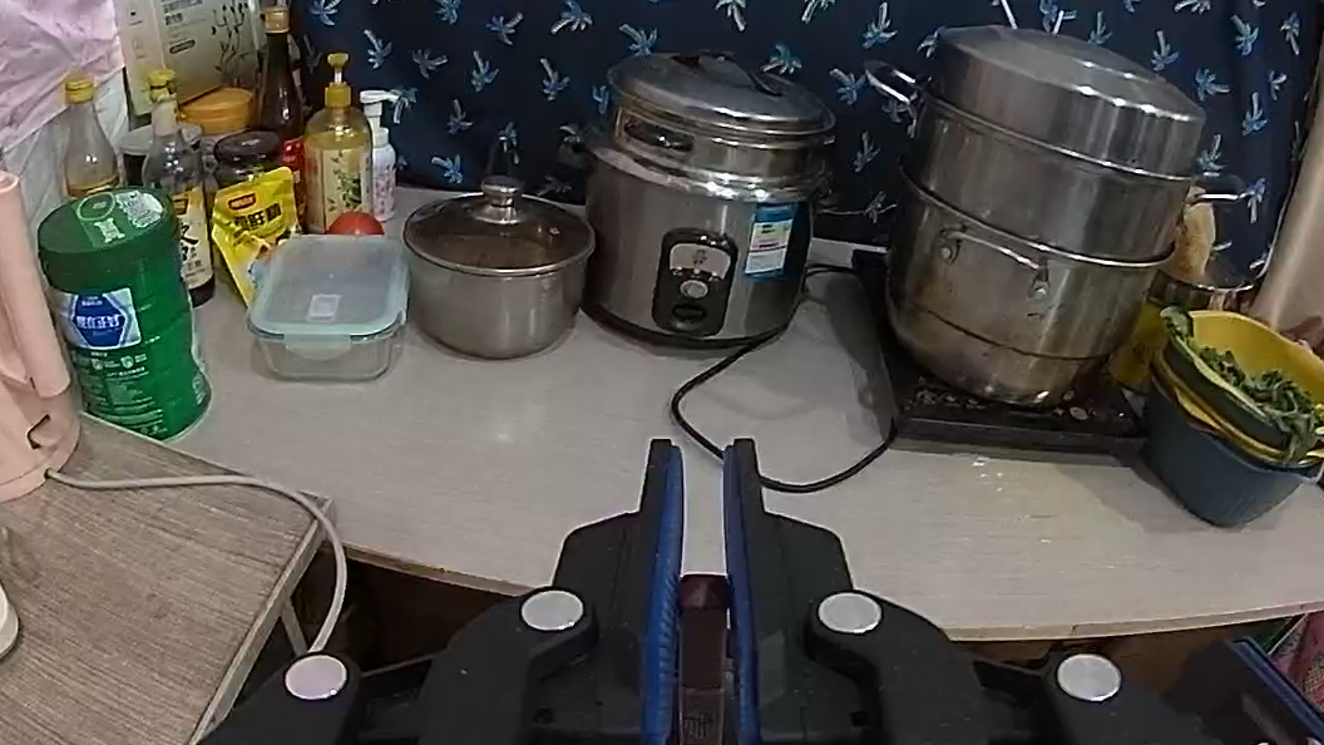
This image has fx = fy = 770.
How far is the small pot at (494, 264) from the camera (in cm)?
74.0
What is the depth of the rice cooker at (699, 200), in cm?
76.0
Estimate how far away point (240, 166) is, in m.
0.717
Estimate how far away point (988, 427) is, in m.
0.678
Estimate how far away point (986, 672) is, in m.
0.072
